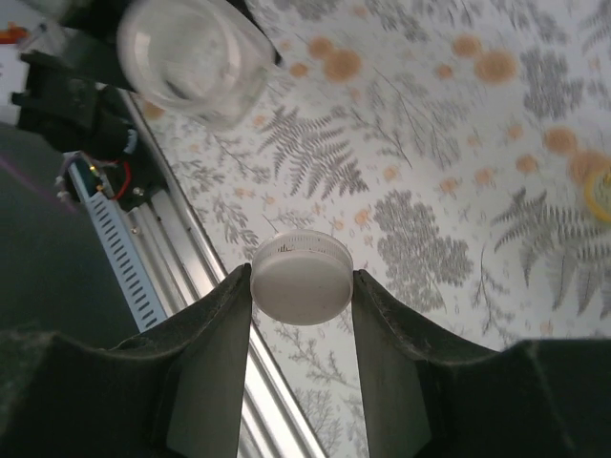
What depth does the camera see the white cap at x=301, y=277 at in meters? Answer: 0.139m
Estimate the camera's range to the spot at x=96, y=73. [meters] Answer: 0.193m
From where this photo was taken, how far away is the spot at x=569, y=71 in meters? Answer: 0.387m
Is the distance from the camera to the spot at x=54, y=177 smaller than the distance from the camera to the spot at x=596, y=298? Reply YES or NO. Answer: NO
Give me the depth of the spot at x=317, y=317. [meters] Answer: 0.152m
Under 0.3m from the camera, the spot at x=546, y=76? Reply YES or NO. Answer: NO
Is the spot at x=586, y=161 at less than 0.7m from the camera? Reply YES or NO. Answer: YES
